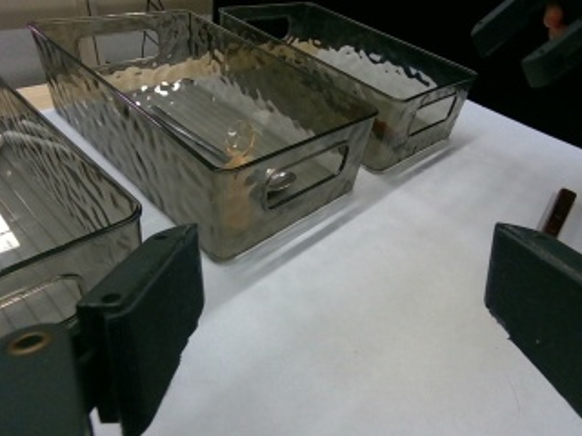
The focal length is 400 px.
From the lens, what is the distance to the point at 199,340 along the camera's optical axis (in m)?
0.223

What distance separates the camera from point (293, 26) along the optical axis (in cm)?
55.1

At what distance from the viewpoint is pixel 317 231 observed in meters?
0.304

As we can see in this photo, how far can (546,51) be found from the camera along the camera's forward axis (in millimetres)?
234

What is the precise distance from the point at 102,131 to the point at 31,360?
0.291m

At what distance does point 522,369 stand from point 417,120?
0.769 ft

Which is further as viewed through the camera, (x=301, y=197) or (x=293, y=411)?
(x=301, y=197)

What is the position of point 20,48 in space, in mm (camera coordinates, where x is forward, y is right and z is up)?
(831, -548, 346)

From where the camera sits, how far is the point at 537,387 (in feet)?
0.736

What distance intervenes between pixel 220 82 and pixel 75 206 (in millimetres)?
232

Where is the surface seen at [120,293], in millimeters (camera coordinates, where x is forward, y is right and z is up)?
(66, -28, -12)

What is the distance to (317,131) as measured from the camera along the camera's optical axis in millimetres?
357

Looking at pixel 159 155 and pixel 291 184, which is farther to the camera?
pixel 291 184

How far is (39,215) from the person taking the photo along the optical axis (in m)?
0.277

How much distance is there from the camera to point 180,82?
46.0 centimetres

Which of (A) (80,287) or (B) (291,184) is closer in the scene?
(A) (80,287)

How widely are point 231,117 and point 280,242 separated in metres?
0.185

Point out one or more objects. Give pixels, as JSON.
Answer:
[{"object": "spoon", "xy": [280, 180]}]
